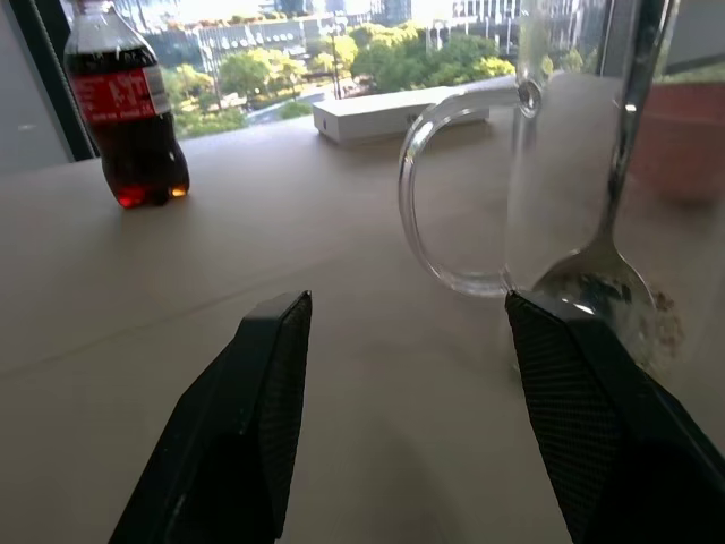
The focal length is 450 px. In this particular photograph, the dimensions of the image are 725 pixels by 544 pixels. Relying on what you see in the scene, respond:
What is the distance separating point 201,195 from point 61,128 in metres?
0.408

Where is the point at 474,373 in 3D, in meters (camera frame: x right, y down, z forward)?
(0.034, 0.033, 0.144)

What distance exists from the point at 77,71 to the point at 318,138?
0.237m

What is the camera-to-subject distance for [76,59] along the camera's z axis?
28.3cm

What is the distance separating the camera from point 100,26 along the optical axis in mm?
282

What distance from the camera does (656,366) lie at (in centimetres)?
13.2

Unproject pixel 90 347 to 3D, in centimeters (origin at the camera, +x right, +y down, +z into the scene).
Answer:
(-11.3, 3.2, 18.1)

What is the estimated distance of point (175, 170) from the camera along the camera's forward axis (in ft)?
1.093

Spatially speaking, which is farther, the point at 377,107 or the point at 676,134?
the point at 377,107

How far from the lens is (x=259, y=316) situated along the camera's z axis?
0.081 meters

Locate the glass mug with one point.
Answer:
(532, 193)

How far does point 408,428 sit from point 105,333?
13.9 centimetres

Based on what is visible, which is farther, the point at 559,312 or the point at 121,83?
the point at 121,83

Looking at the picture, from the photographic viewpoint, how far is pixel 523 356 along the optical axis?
93mm

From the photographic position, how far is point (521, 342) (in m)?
0.095

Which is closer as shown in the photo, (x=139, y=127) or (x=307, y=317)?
(x=307, y=317)

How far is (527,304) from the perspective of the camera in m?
0.093

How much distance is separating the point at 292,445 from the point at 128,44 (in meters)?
0.308
